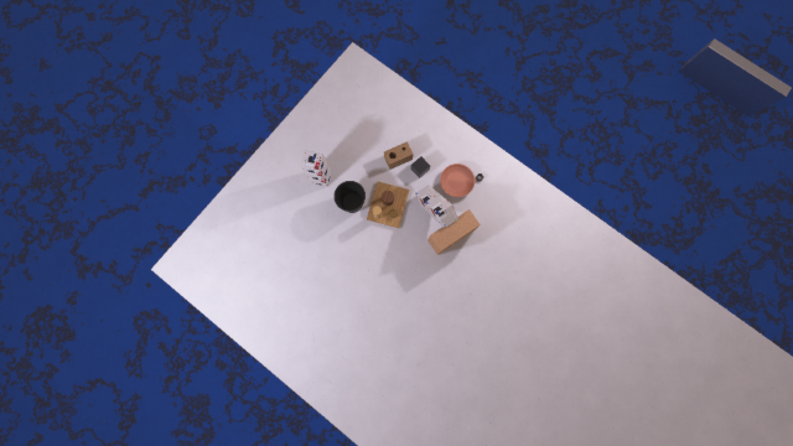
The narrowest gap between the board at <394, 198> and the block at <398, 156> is 4.3 cm.
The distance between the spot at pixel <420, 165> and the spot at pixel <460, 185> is 12.5 cm.
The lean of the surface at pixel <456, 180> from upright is 89°.
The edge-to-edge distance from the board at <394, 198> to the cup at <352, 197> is 2.0 cm.
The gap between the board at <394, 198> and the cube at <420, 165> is 4.4 cm.
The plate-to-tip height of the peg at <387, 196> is 3.6 cm.
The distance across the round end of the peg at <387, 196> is 3.4 cm.
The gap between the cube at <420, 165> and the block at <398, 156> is 1.6 cm.
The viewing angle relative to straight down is 11°.
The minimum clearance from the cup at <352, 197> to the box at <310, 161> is 4.2 cm.
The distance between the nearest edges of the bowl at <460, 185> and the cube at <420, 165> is 3.5 cm.
